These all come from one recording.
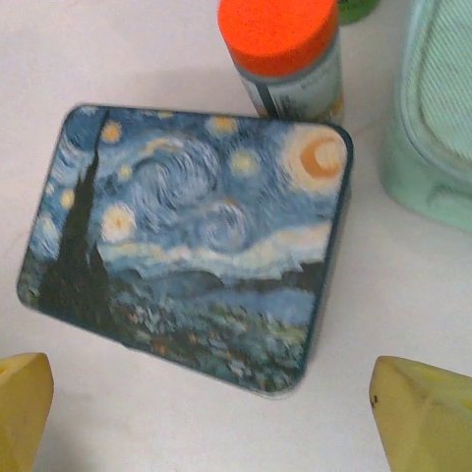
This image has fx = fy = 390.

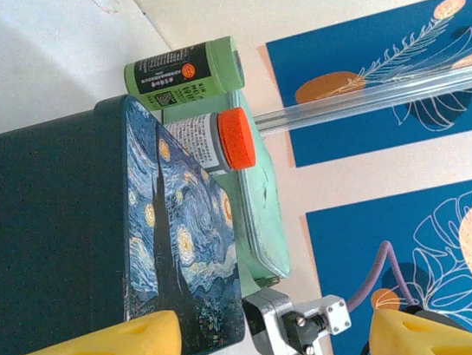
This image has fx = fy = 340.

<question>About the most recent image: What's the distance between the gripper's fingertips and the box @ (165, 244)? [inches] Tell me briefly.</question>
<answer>Looks like 3.7 inches.</answer>
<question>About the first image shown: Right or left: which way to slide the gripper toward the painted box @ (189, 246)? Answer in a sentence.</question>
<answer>Pretty sure it's left.</answer>
